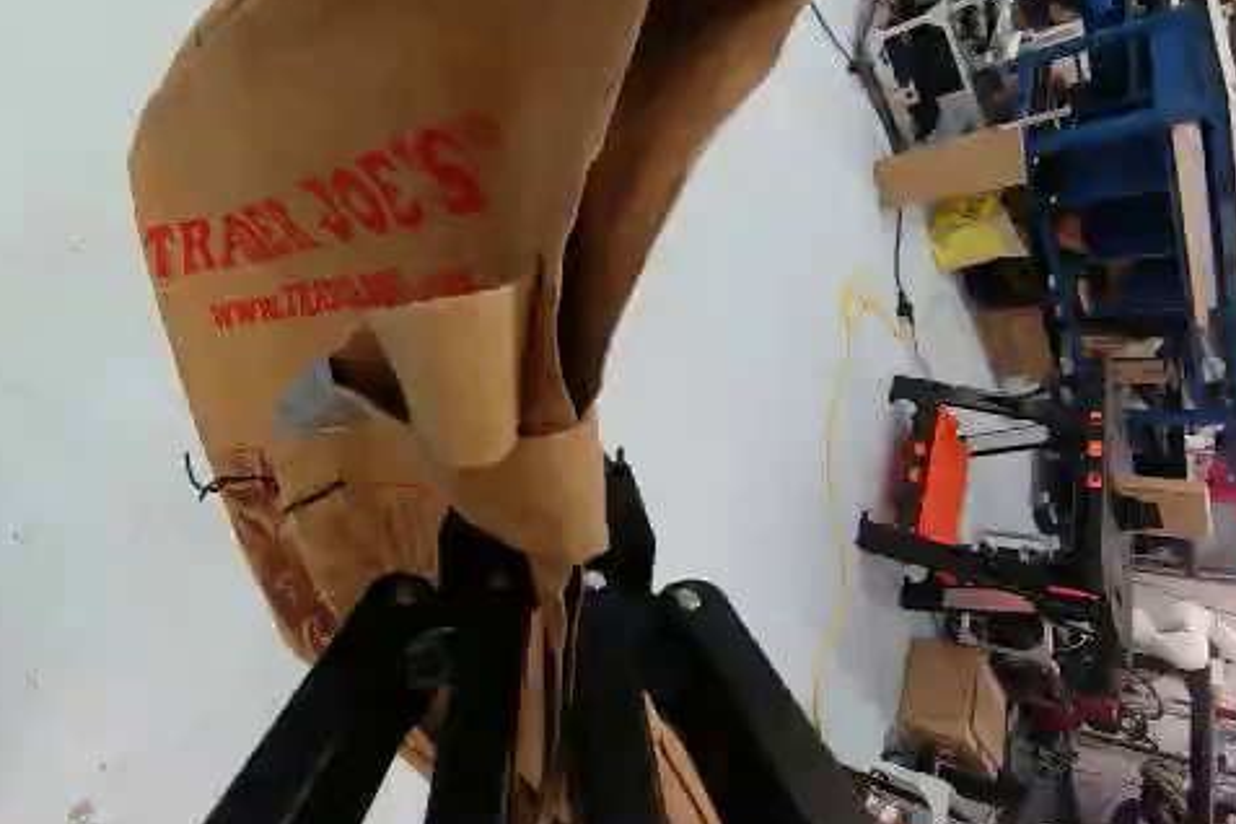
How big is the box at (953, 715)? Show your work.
Real size ≈ 37.0 cm
Opposite edges: (948, 752), (964, 647)
Apparent size = sqrt((964 - 948)^2 + (752 - 647)^2) = 106 px
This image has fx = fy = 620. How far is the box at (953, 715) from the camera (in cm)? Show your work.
Distance = focal length * real size / apparent size = 620 * 37.0 / 106 = 216.4 cm
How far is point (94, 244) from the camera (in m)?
0.768
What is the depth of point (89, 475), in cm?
74.1
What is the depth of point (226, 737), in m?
0.812
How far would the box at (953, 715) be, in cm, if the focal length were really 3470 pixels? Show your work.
Distance = focal length * real size / apparent size = 3470 * 37.0 / 106 = 1211.2 cm
